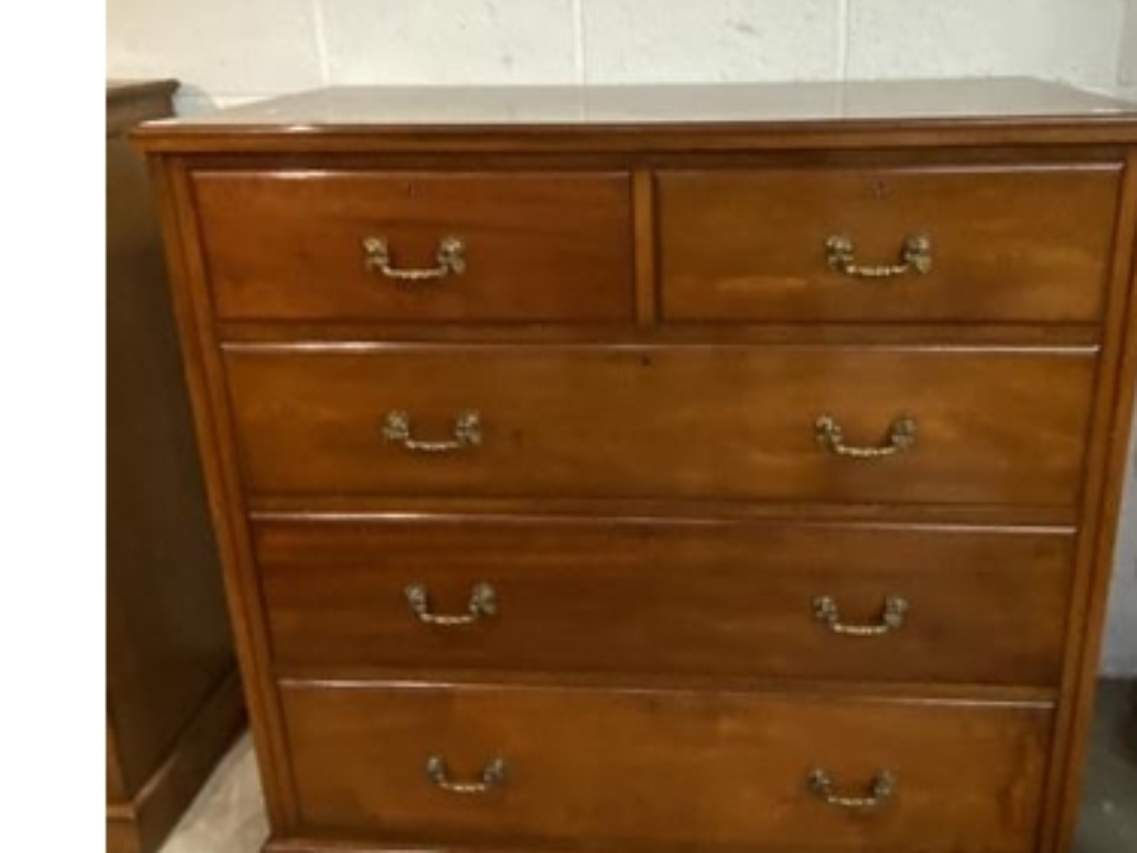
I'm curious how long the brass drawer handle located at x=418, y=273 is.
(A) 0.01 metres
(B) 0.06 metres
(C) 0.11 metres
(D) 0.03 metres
C
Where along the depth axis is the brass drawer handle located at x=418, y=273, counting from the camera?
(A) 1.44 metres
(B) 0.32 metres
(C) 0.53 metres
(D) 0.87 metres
A
